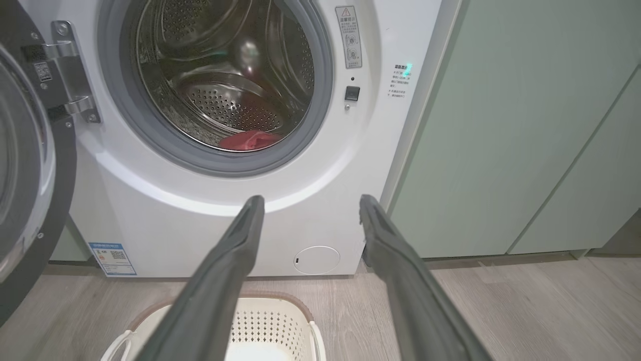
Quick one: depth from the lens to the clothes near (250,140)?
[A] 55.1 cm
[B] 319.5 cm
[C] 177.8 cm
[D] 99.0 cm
[A] 55.1 cm
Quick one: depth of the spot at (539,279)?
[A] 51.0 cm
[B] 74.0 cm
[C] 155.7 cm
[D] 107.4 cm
[B] 74.0 cm
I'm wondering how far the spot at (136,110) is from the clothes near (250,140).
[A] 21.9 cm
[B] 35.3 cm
[A] 21.9 cm
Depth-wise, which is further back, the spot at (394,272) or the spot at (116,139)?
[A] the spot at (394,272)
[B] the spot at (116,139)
[B] the spot at (116,139)
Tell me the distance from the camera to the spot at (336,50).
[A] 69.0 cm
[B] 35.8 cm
[B] 35.8 cm
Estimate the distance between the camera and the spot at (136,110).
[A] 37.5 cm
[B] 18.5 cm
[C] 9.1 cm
[A] 37.5 cm
